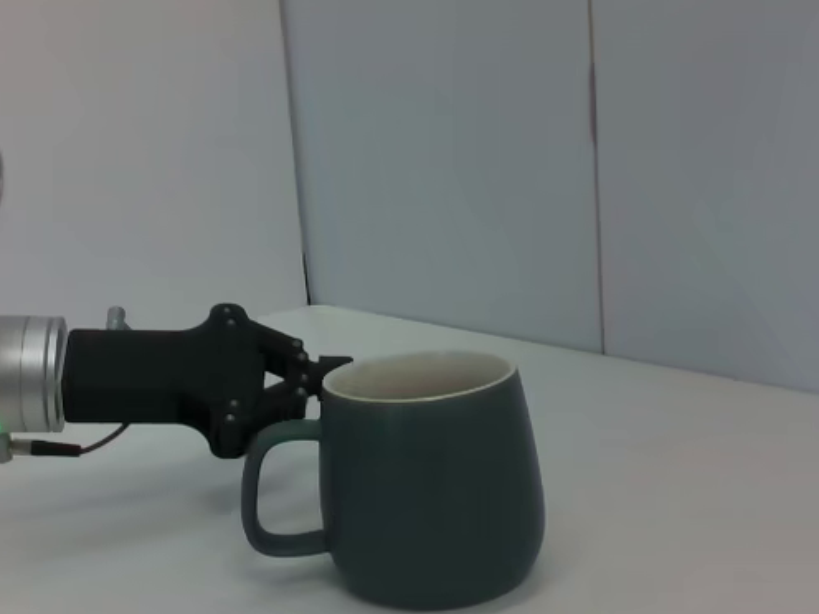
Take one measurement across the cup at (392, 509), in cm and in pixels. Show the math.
Actual span ~ 11.4 cm
Endpoints: (392, 355), (392, 608)
Span in the image = 608 - 355 = 253 px
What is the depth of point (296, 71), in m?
1.006
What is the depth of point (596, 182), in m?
0.717
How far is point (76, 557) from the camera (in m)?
0.491
